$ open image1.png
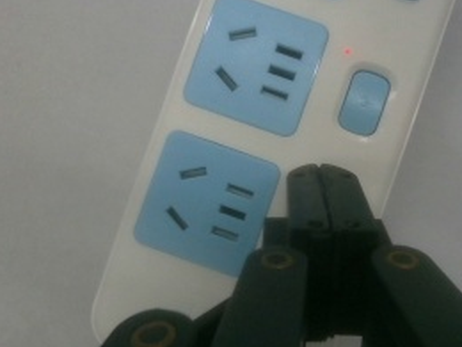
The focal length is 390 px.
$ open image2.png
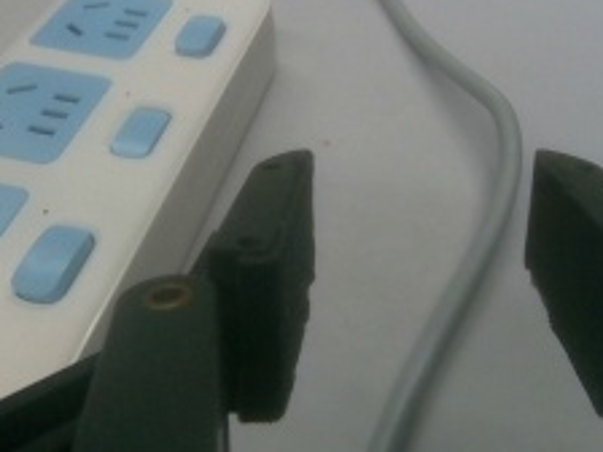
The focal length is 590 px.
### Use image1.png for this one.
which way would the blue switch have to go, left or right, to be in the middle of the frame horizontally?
Left.

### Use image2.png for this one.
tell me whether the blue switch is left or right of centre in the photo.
Left.

